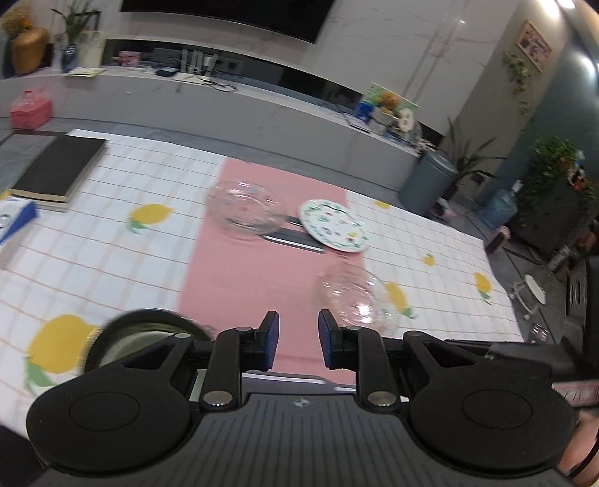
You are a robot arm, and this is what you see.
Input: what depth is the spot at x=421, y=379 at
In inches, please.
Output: 2.8 in
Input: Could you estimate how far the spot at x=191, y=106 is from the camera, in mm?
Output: 1325 mm
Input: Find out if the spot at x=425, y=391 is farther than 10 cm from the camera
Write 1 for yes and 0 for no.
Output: 0
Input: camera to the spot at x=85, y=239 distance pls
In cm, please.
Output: 32.5 cm
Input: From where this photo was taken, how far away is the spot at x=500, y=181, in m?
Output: 2.129 m
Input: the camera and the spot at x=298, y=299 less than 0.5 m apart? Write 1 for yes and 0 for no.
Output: 1
